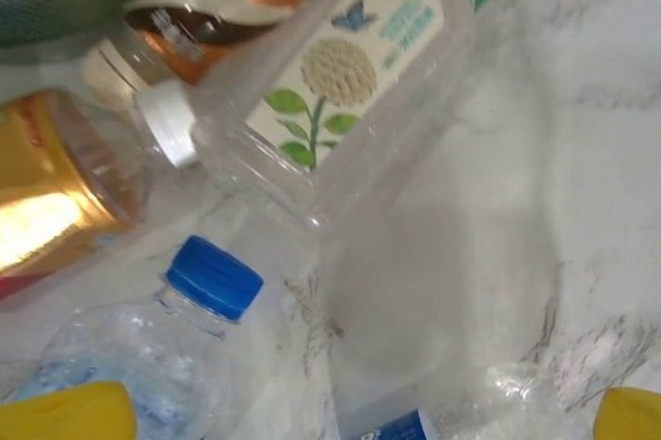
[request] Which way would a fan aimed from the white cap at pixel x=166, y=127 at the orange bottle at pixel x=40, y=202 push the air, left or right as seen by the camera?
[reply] left
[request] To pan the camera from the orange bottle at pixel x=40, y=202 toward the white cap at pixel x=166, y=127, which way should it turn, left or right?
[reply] right
